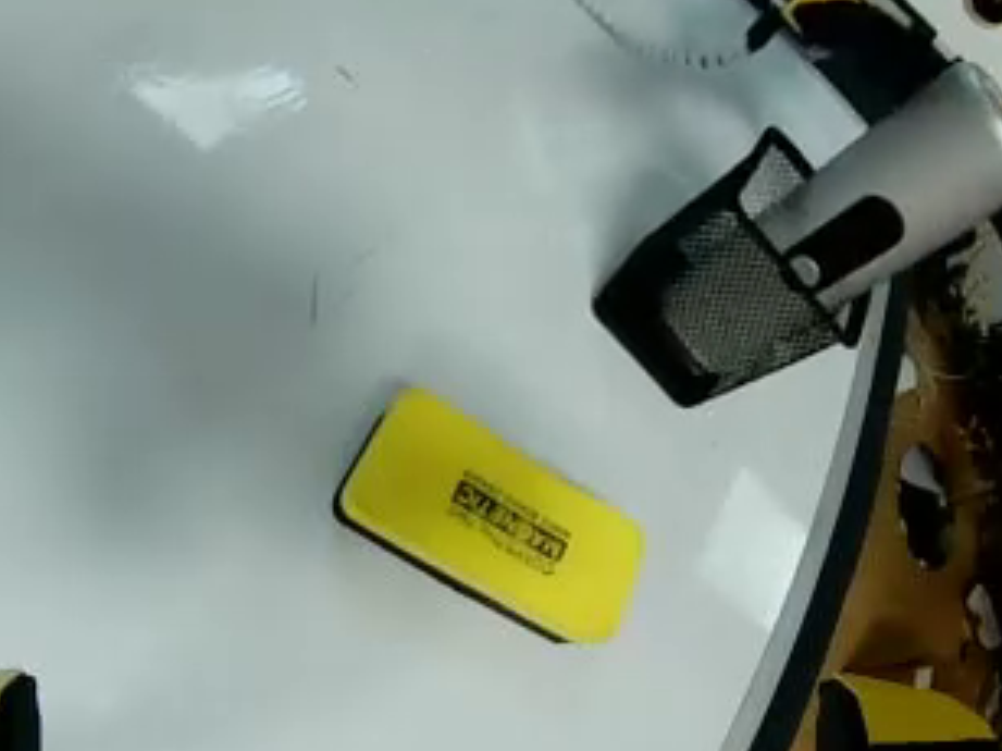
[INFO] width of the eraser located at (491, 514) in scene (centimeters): 5.1
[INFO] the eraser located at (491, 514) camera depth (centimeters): 22.3
